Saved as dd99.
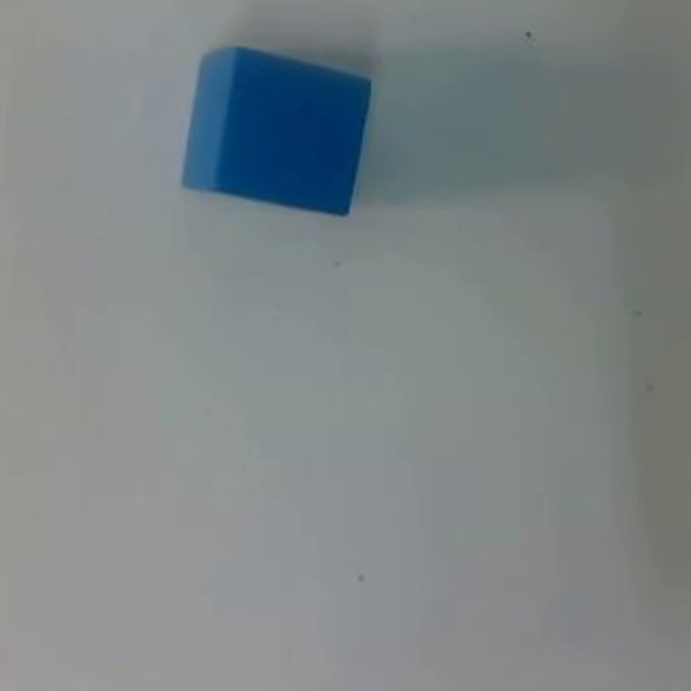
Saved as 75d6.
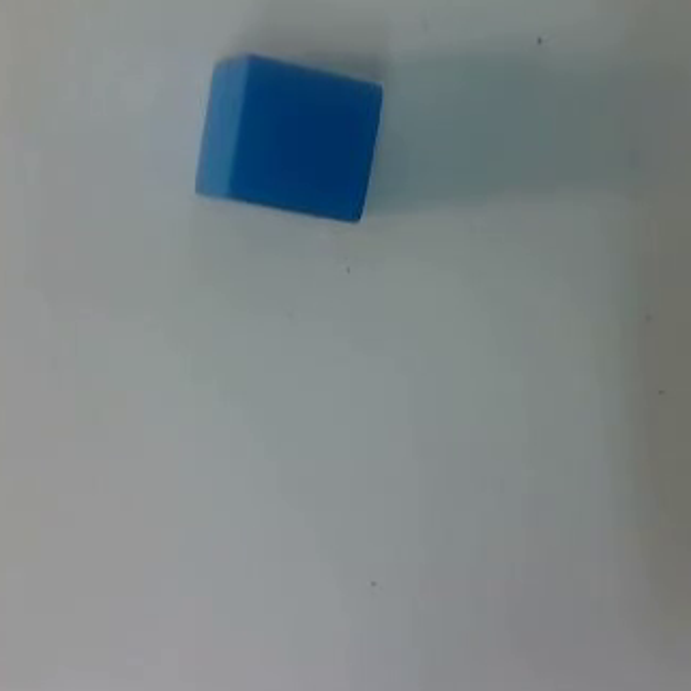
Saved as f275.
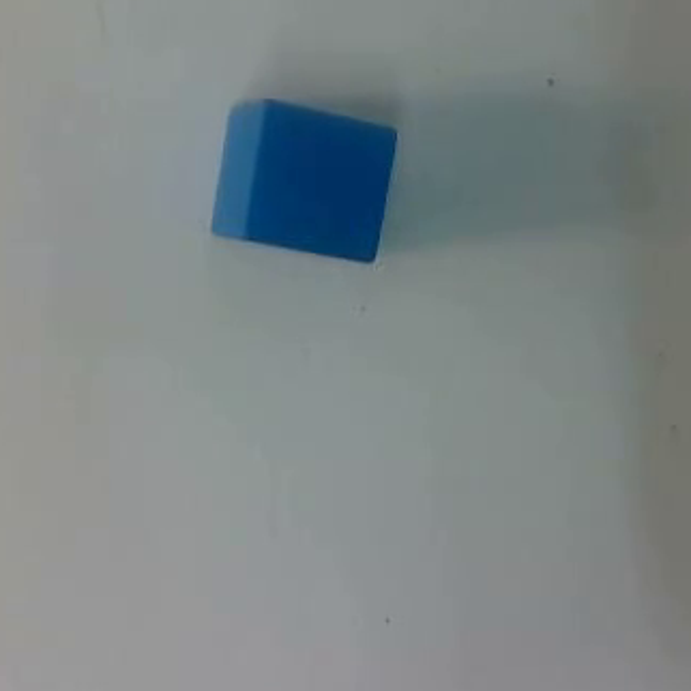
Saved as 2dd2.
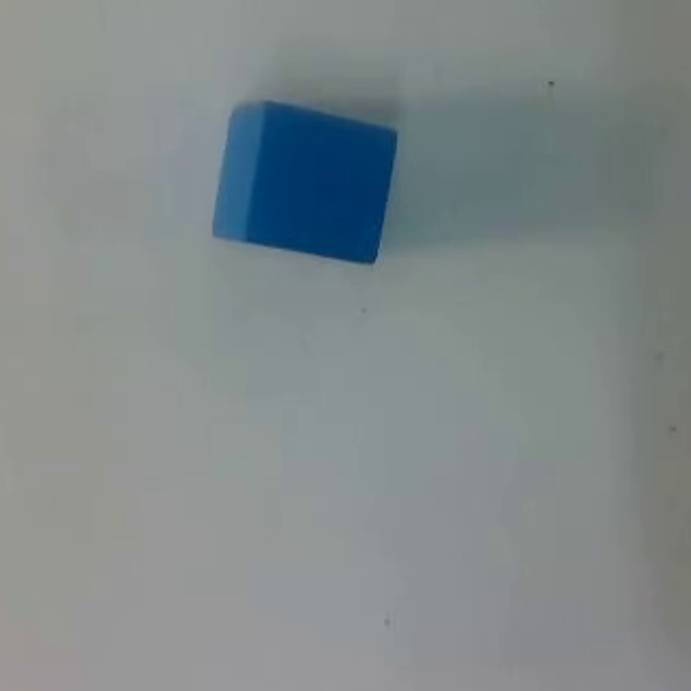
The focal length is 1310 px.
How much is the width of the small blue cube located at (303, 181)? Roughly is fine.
0.04 m
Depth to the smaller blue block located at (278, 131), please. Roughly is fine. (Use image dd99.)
0.26 m
